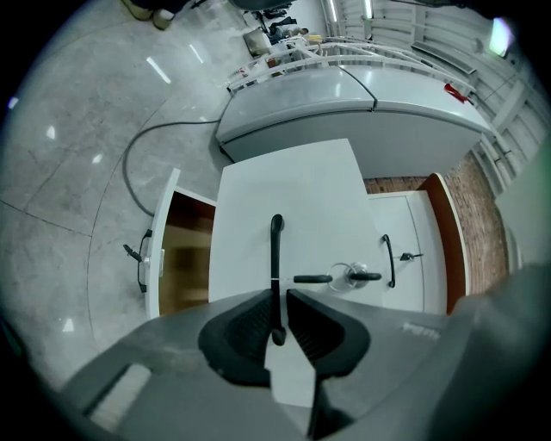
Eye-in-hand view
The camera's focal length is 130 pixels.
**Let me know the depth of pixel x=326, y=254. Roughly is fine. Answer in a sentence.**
The distance from the camera to pixel x=326, y=254 is 4 inches.

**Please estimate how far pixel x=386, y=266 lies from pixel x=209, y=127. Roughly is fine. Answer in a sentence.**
Pixel x=209, y=127 lies at a distance from pixel x=386, y=266 of about 31 inches.

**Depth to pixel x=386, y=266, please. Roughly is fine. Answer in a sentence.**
In camera coordinates, pixel x=386, y=266 has a depth of 9 inches.

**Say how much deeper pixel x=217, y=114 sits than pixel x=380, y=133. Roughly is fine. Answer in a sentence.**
The distance from the camera to pixel x=217, y=114 minus the distance to pixel x=380, y=133 comes out to 4 inches.

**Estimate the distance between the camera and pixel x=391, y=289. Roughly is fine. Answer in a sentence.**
The camera is separated from pixel x=391, y=289 by 8 inches.

